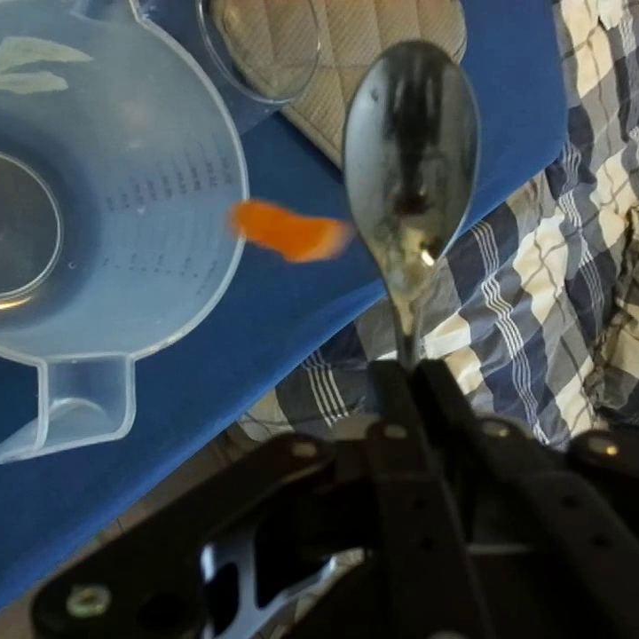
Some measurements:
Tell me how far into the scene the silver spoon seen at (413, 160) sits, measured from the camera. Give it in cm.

16.5

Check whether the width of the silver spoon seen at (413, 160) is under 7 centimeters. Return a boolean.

true

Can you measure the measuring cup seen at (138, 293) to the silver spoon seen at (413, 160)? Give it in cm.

17.9

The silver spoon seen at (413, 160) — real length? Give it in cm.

7.4

